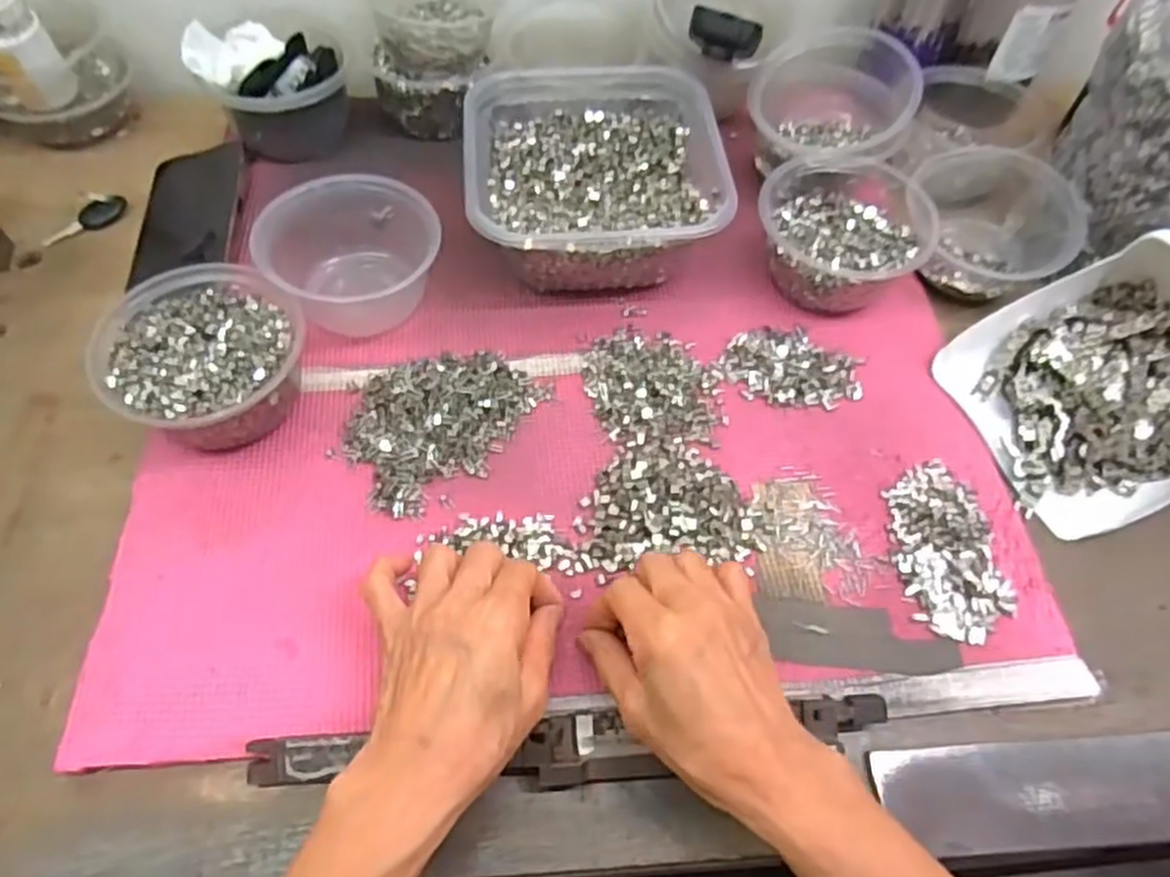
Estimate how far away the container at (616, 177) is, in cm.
54.7
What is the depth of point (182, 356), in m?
0.432
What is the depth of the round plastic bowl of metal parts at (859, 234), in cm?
53.3
